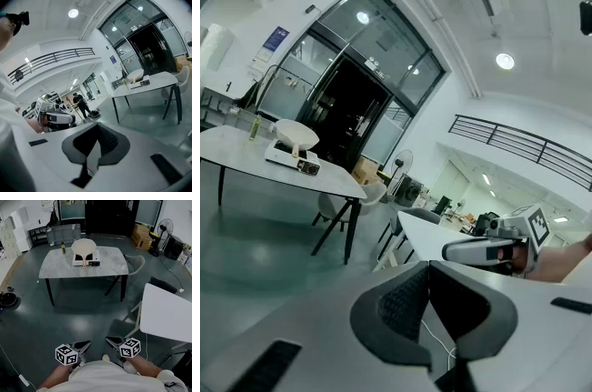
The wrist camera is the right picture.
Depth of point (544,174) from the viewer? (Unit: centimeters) 196.6 centimeters
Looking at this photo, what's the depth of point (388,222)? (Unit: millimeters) 2608 millimeters
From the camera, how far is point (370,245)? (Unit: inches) 68.4 inches
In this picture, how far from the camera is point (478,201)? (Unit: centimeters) 514.9 centimeters
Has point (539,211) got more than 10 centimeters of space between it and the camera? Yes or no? yes
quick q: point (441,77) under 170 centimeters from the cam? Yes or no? no
